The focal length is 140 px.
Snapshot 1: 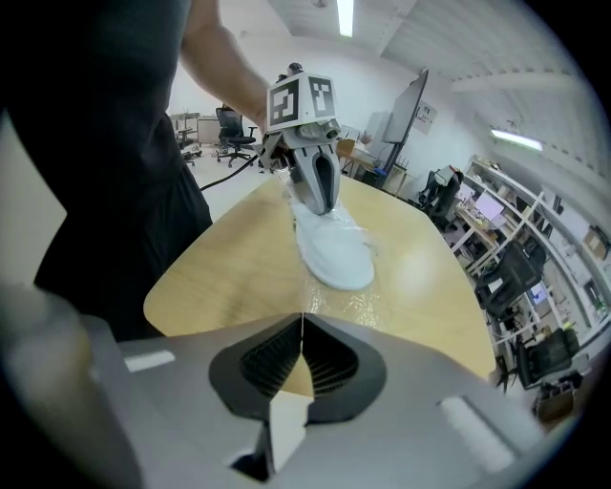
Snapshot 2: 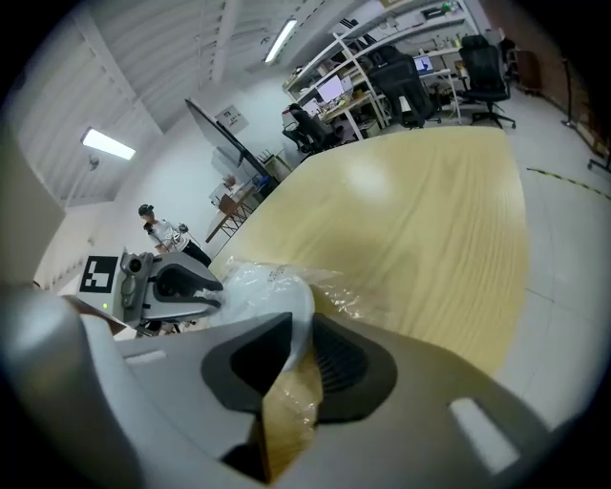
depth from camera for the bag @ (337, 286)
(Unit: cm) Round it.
14 cm
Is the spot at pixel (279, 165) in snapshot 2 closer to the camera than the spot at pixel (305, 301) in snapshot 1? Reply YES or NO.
NO
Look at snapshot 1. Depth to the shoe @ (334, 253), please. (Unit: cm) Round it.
19 cm
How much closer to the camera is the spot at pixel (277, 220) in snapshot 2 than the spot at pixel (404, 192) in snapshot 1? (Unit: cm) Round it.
238 cm
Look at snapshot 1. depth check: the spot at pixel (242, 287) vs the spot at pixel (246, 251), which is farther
the spot at pixel (246, 251)
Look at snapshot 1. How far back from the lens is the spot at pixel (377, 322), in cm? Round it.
14 cm
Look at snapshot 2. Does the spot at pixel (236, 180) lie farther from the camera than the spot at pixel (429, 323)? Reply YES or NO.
YES
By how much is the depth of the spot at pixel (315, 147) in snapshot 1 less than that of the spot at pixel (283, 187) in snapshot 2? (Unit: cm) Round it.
31 cm
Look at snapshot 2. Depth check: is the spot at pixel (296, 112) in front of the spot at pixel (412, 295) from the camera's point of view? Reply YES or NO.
NO
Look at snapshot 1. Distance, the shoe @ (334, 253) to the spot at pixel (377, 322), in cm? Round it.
10 cm
